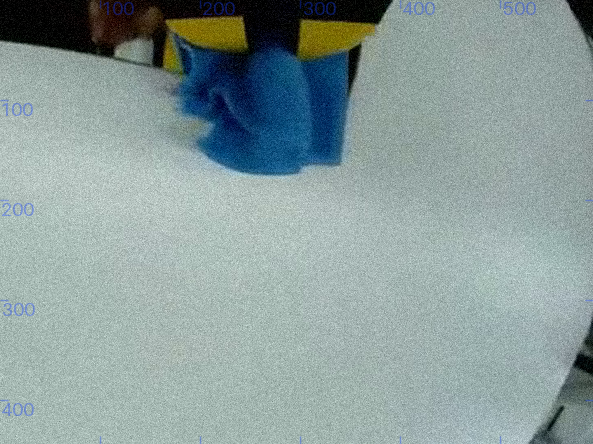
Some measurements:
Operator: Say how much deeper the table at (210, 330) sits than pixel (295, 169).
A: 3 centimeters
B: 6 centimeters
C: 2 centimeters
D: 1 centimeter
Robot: A
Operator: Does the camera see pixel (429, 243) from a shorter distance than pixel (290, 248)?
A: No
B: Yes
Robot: A
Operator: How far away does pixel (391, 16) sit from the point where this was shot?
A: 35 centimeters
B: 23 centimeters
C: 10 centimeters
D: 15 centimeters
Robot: D
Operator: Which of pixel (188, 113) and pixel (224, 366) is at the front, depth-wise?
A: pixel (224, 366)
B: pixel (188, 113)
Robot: B
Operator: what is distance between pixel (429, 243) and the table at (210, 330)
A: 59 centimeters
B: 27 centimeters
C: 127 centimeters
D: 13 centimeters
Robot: D
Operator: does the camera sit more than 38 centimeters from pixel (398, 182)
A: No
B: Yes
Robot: A
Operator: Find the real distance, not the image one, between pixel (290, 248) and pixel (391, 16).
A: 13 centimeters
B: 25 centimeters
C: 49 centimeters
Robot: A
